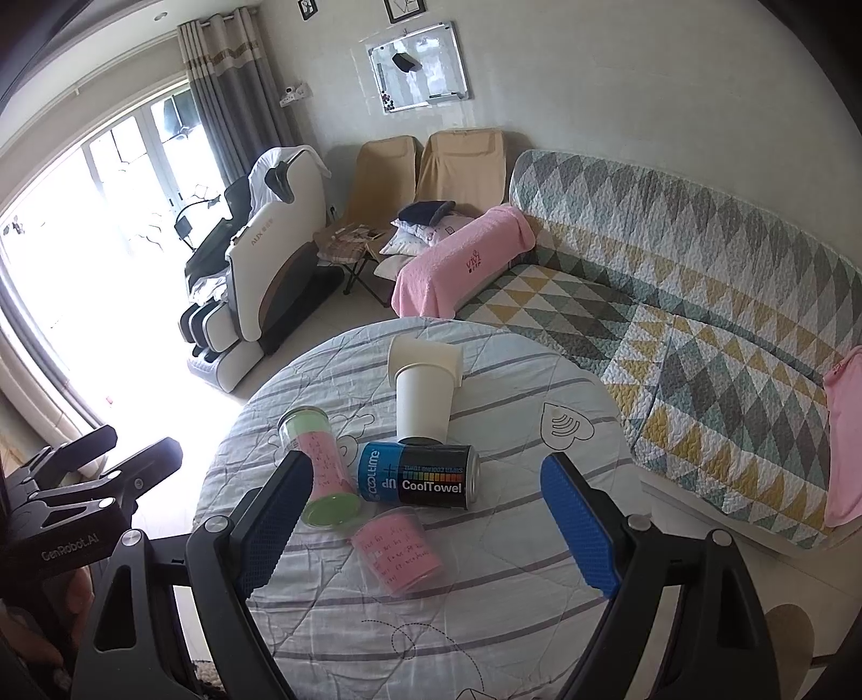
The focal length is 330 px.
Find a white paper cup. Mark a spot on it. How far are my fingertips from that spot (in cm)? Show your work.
Where the fingertips would meet: at (427, 460), depth ≈ 12.9 cm
White paper cup: at (423, 387), depth ≈ 36.1 cm
Ahead = object depth − fingertip depth = 36.1 − 12.9 = 23.2 cm
Right of the fingertips ≈ -0.3 cm
Down from the fingertips ≈ -1.6 cm
Distance = √(ahead² + right² + down²) = √(23.2² + (-0.3)² + (-1.6)²) = 23.3 cm
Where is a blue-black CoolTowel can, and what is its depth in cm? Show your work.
Pixel: (411, 475)
Edge pixels: (415, 505), (420, 445)
Span in the image = √((420 − 415)² + (505 − 445)²) = 60 px
Physical span ≈ 5.7 cm
Depth = focal length × physical span / span in the image = 330 × 5.7 / 60 = 31.4 cm
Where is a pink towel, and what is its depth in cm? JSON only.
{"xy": [438, 278], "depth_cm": 95.9}
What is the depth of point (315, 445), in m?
0.336
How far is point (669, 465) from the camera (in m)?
0.647
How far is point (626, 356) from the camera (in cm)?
82.5
